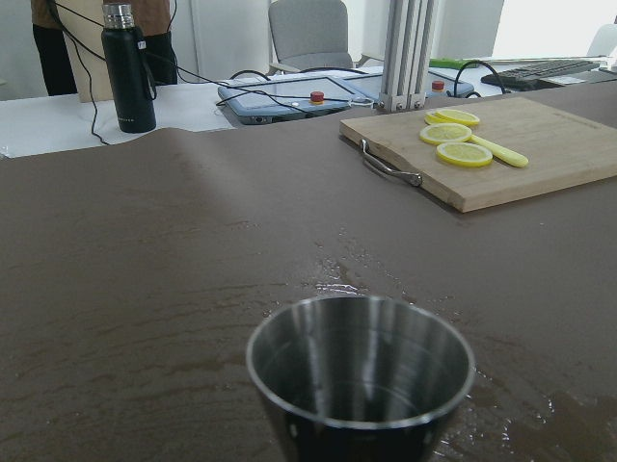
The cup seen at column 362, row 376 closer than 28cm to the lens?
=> Yes.
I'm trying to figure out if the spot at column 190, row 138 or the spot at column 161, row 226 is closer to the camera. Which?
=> spot at column 161, row 226
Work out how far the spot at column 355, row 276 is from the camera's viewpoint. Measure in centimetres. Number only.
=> 33.4
